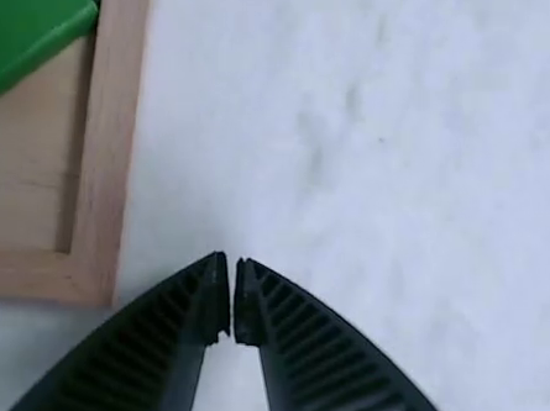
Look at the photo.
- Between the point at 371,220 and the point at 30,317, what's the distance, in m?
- 0.081 meters
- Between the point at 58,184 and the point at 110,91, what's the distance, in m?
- 0.023 meters
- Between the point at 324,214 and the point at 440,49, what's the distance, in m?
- 0.051 meters
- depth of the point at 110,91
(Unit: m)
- 0.117 meters
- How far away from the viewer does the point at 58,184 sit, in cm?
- 12.0 centimeters
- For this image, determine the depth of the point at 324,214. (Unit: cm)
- 13.5 centimeters
